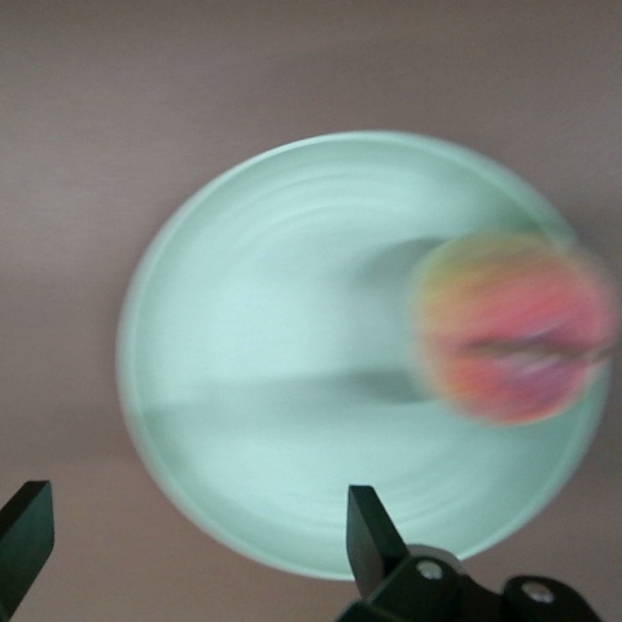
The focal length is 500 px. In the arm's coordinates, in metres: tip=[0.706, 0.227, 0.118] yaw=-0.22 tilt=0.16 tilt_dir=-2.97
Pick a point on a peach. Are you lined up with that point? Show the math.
Peach: pixel (517, 311)
Going straight down, the gripper lands at: (248, 383)
Error right in the image: about 0.112 m
Error up in the image: about 0.053 m
Image right, in the arm's axes = (cos(yaw), sin(yaw)) = (cos(-0.22), sin(-0.22)) = (0.976, -0.218)
Image up, in the arm's axes = (-sin(yaw), cos(yaw)) = (0.218, 0.976)
Move = error right * image right + error up * image up = 0.112 * (0.976, -0.218) + 0.053 * (0.218, 0.976) = (0.121, 0.027) m
Goal = tip + move = (0.706, 0.227) + (0.121, 0.027) = (0.827, 0.254) m
Distance to move = sqrt(0.121^2 + 0.027^2) = 0.124 m
Lined up (within 0.02 m)? 0.124 >= 0.02, so no
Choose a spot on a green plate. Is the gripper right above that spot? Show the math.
Green plate: pixel (270, 391)
Going straight down, the gripper lands at: (248, 383)
Error right in the image: about 0.012 m
Error up in the image: about -0.004 m
Image right, in the arm's axes = (cos(yaw), sin(yaw)) = (cos(-0.22), sin(-0.22)) = (0.976, -0.218)
Image up, in the arm's axes = (-sin(yaw), cos(yaw)) = (0.218, 0.976)
Move = error right * image right + error up * image up = 0.012 * (0.976, -0.218) + (-0.004) * (0.218, 0.976) = (0.011, -0.007) m
Goal = tip + move = (0.706, 0.227) + (0.011, -0.007) = (0.717, 0.220) m
Distance to move = sqrt(0.011^2 + (-0.007)^2) = 0.013 m
Lined up (within 0.02 m)? 0.013 < 0.02, so yes
